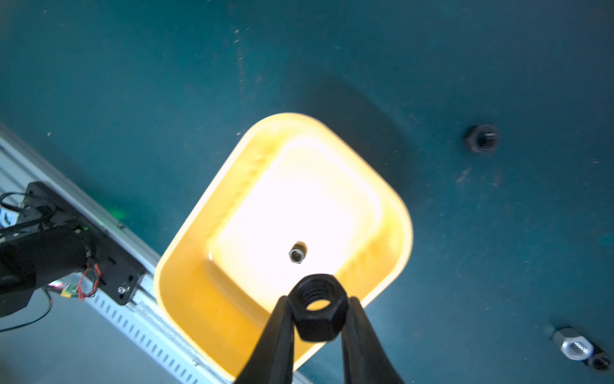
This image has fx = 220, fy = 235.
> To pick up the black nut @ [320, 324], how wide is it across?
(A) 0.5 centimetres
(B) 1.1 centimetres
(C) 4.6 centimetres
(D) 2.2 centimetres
D
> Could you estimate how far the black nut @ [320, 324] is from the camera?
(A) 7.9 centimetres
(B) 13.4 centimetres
A
